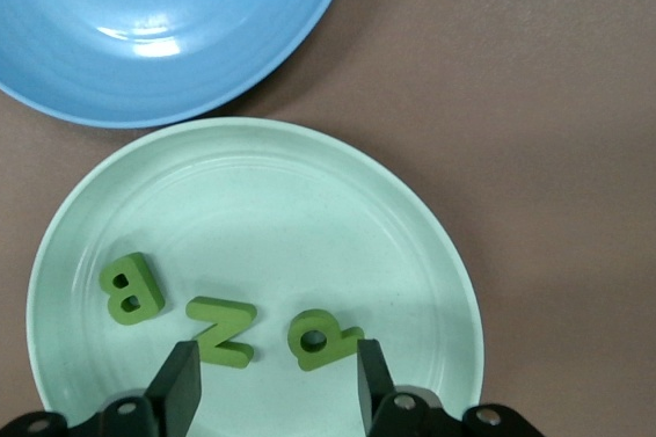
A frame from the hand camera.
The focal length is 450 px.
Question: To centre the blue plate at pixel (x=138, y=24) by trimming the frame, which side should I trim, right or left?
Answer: right

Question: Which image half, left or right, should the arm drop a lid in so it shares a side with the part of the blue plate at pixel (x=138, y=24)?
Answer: left

